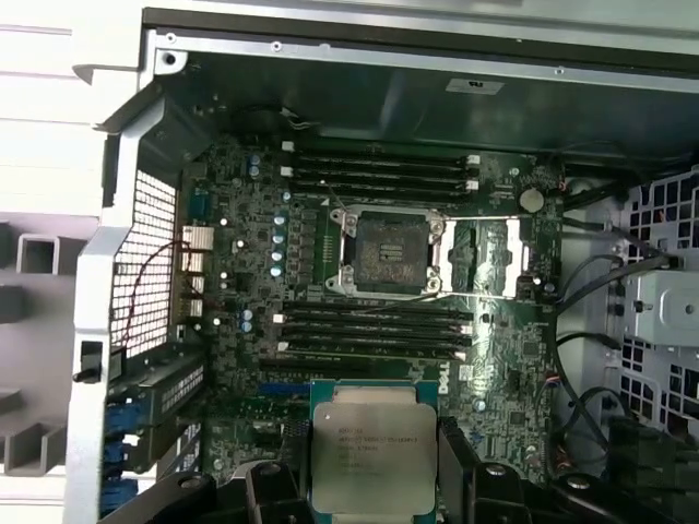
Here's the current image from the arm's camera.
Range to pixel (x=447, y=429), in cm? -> 14.3 centimetres
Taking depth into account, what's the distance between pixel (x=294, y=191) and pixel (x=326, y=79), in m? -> 0.126 metres
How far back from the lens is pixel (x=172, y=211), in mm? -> 307 millimetres
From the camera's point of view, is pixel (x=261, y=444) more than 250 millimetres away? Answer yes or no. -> yes
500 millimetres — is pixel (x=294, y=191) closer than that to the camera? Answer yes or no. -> yes
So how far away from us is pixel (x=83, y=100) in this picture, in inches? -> 14.4 inches
